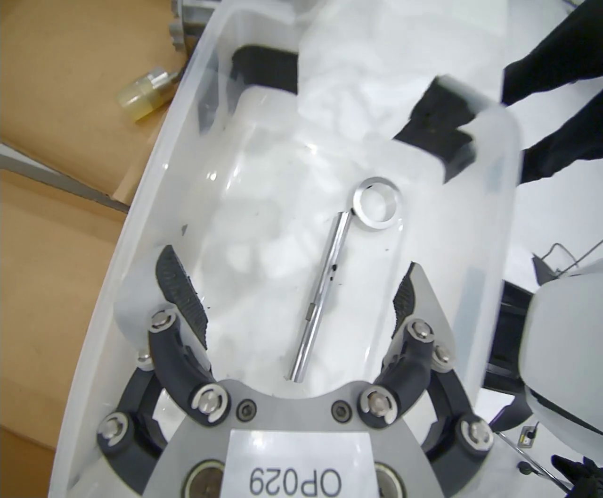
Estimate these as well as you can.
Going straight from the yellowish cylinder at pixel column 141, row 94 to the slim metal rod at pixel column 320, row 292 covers 22.0 centimeters.
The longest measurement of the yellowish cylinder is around 5.5 centimeters.
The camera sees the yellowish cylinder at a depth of 17.1 centimeters.
